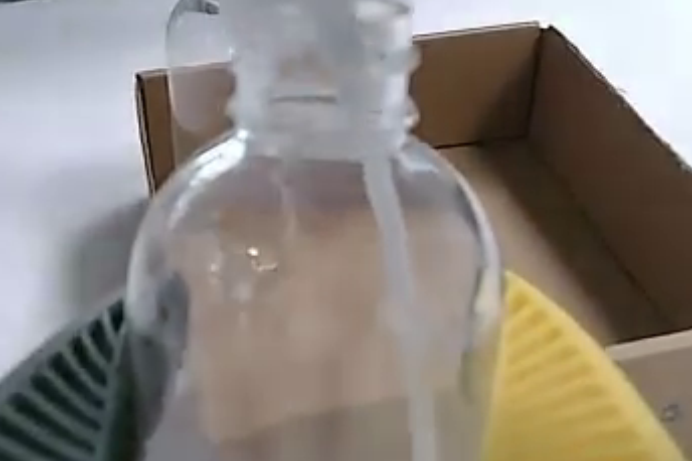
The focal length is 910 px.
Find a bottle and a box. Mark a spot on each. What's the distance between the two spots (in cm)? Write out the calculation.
Bottle: pixel (312, 413), depth ≈ 9.3 cm
Box: pixel (602, 216), depth ≈ 32.4 cm
Gap in the image plane ≈ 11.0 cm
Depth gap = 32.4 - 9.3 = 23.1 cm
Distance = sqrt(gap in the image plane^2 + depth gap^2) = sqrt(11.0^2 + 23.1^2) = 25.6 cm
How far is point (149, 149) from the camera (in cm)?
33.7
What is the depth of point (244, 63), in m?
0.090
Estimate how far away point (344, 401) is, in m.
0.092
